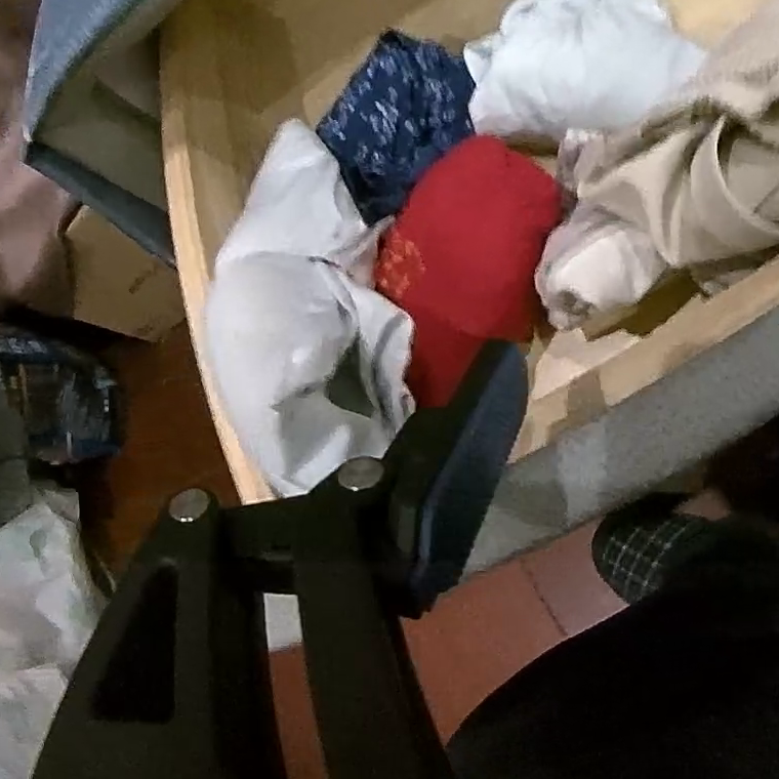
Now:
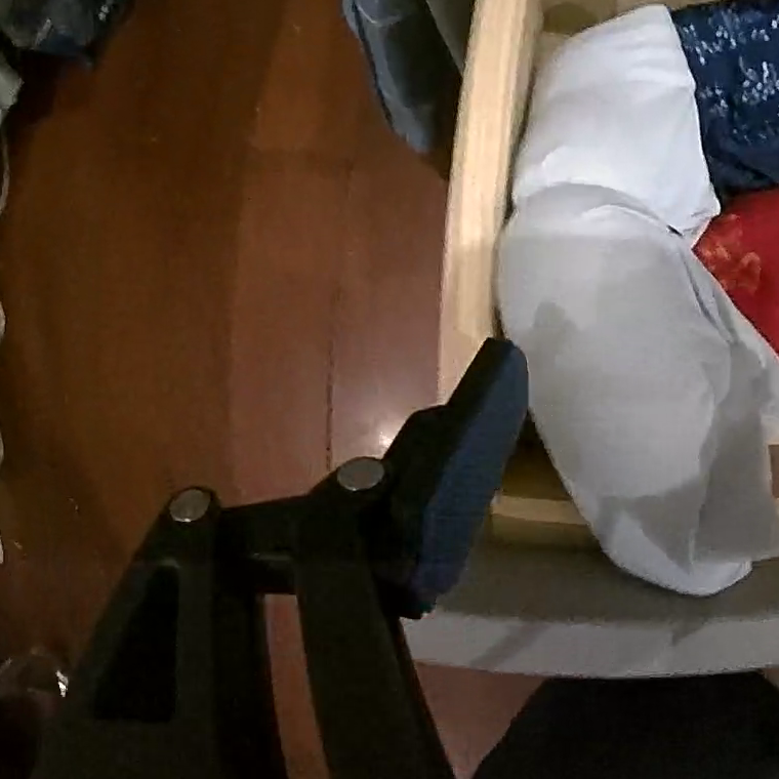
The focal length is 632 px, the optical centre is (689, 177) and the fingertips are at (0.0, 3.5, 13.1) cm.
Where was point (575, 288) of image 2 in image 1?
[224, 335]
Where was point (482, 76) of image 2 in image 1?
[177, 239]
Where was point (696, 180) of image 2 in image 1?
[329, 216]
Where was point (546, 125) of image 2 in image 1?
[220, 244]
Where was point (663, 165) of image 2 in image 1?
[295, 220]
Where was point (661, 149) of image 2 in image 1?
[292, 211]
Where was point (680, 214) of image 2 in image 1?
[318, 245]
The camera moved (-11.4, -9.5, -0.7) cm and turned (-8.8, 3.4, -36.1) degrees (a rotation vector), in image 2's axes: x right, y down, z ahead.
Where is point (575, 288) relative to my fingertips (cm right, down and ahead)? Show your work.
In image 1: (224, 335)
Lens distortion: too large to triangulate
Depth by eye ≈ 14.2 cm
Right of the camera = (x - centre x) · depth / focal length = (575 - 689) · 14.2 / 632 = -2.6 cm
Down from the camera = (y - centre y) · depth / focal length = (288 - 177) · 14.2 / 632 = 2.5 cm
Offset = (right, down, depth) - fingertips = (-2.6, 2.5, 14.2) - (0.0, 3.5, 13.1) = (-2.6, -1.0, 1.1) cm
Between the fingers? maybe
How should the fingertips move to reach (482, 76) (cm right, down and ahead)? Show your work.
In image 1: (177, 239)
Lens distortion: too large to triangulate
Depth by eye ≈ 16.8 cm
Right of the camera ≈ -5.8 cm
Down from the camera ≈ -2.8 cm
Offset = (right, down, depth) - fingertips = (-5.8, -2.8, 16.8) - (0.0, 3.5, 13.1) = (-5.8, -6.3, 3.7) cm
Between the fingers? no
